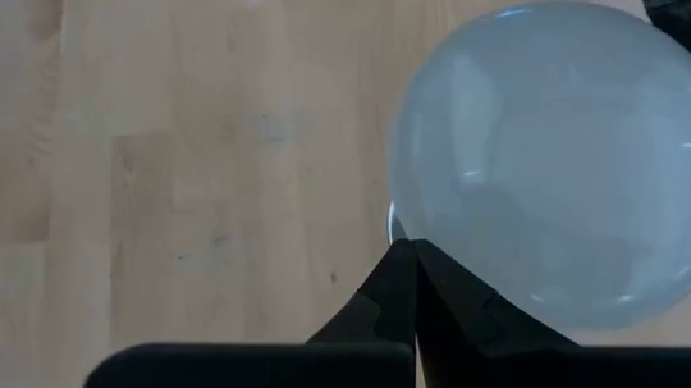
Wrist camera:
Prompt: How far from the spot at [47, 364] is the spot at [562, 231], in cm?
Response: around 30.4 cm

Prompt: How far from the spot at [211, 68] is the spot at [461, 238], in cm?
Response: around 26.2 cm

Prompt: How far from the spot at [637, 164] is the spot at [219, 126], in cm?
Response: around 25.7 cm

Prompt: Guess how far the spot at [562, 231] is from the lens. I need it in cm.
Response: around 10.3 cm

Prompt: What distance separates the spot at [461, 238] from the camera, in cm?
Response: around 10.3 cm

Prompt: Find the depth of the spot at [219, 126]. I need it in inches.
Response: around 11.7 in

